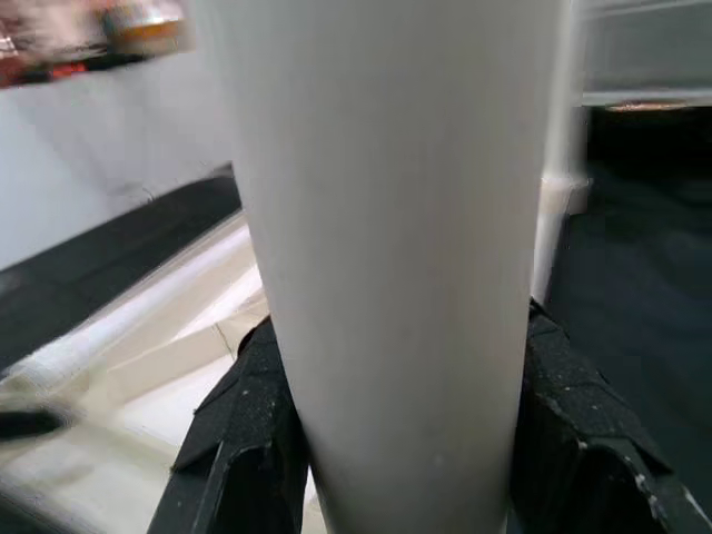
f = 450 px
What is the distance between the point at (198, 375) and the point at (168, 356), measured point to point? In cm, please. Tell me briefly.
About 2.7 cm.
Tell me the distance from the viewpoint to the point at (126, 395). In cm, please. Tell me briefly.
It's 33.3 cm away.
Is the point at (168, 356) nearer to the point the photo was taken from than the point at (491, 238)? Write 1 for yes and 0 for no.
0
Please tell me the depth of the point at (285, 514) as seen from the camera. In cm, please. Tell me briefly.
About 6.4 cm.
